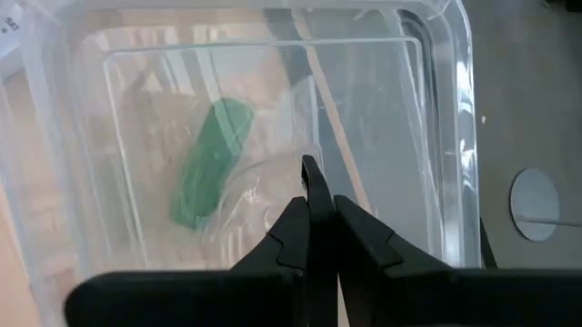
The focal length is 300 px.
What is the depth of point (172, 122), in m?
0.285
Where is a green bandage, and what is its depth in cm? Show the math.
Position in the image: (211, 163)
Opposite edges: (181, 223), (239, 101)
Size in the image = sqrt((239 - 181)^2 + (223 - 101)^2) = 135 px
Physical size: about 13.2 cm
Distance = focal length * physical size / size in the image = 300 * 13.2 / 135 = 29.3 cm
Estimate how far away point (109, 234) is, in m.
0.255
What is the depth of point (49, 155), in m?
0.245
